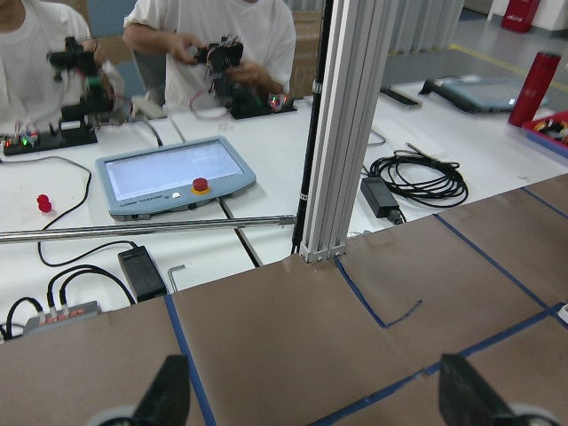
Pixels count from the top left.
Input: Work out how far pixel (84, 406) is from the camera's viewpoint. (Unit: inches) Answer in a sentence.
Output: That's 17 inches.
Input: nearer the camera? pixel (335, 134) or pixel (250, 111)
Tell me briefly.
Output: Pixel (335, 134).
Input: For the log: distance between pixel (84, 406) and pixel (250, 111) (inches)? Answer in a sentence.
Output: That's roughly 35 inches.
